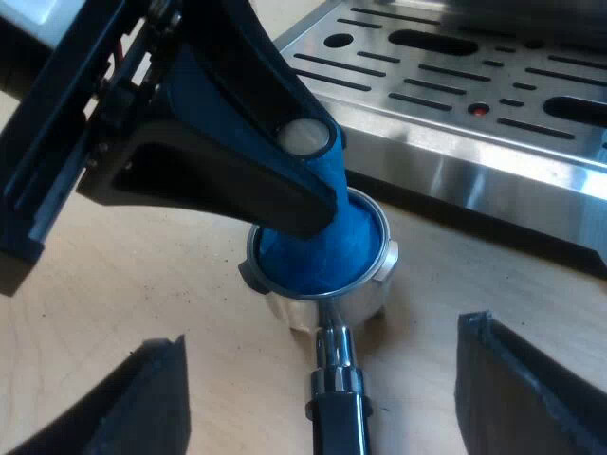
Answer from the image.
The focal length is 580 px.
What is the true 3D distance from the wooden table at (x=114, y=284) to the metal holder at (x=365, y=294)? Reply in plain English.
That's roughly 16.5 centimetres.

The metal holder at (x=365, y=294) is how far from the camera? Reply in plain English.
The metal holder at (x=365, y=294) sits about 23.0 centimetres away.

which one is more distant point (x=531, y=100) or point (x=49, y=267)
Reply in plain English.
Point (x=49, y=267) sits farther back.

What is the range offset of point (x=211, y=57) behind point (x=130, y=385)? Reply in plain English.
It's 10.2 centimetres deeper.

